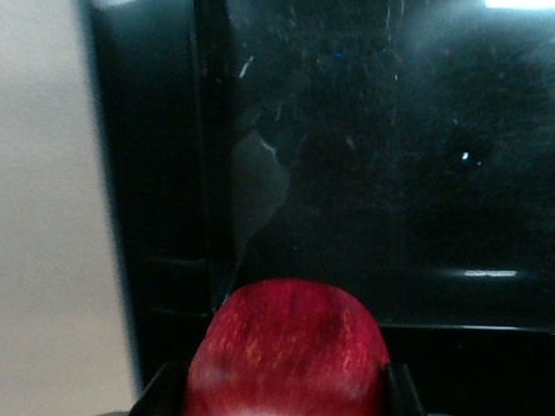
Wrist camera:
How far is the apple at column 286, row 392 from where the picture was taken in mm? Roughly is fine. Don't guess: give "None" if it isn't shown.
About 126 mm
Quick one: depth of point column 323, row 75 in mm? Roughly is fine.
About 262 mm
